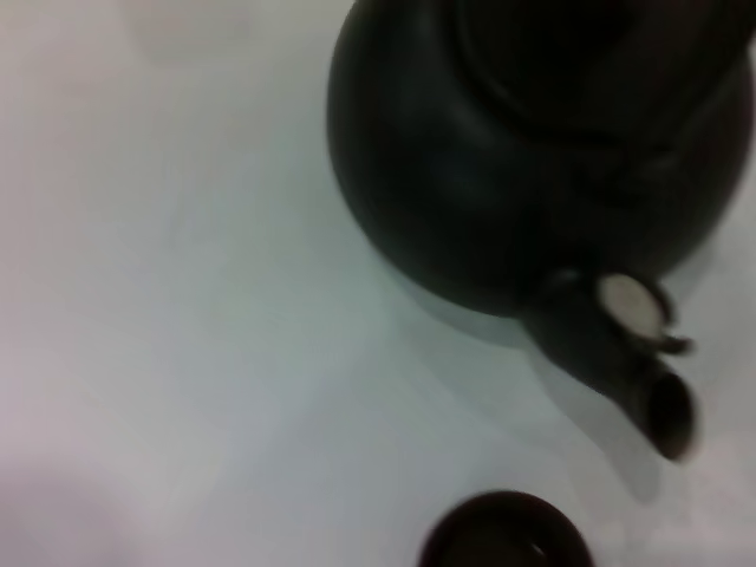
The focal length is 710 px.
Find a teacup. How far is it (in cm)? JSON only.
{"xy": [504, 539], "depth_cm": 23.0}
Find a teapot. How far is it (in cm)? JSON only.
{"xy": [532, 155], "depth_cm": 18.2}
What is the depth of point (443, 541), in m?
0.230
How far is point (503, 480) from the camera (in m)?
0.244
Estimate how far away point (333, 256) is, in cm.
26.3
